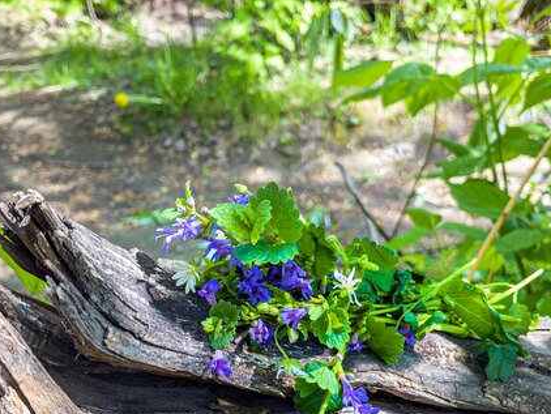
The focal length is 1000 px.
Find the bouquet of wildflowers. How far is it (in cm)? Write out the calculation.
Position in the image: (320, 306)
Edge pixels: (158, 235), (505, 376)
Size in pixels = √((505 - 158)² + (376 - 235)²) = 375 px
Actual size ≈ 21.0 cm
Distance from the camera = focal length × actual size / size in pixels = 1000 × 21.0 / 375 = 56.0 cm
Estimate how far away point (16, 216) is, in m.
0.529
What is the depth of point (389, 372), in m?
0.567
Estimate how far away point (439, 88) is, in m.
0.740
